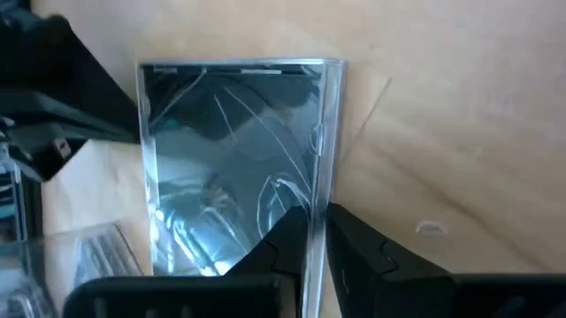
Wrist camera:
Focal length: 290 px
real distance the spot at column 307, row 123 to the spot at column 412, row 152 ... 4.3 centimeters.
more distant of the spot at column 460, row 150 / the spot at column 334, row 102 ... The spot at column 334, row 102.
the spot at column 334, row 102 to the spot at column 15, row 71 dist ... 15.2 centimeters.
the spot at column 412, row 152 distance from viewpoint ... 8.5 centimeters.
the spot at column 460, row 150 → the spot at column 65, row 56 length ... 18.4 centimeters.
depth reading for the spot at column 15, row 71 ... 13.6 centimeters.
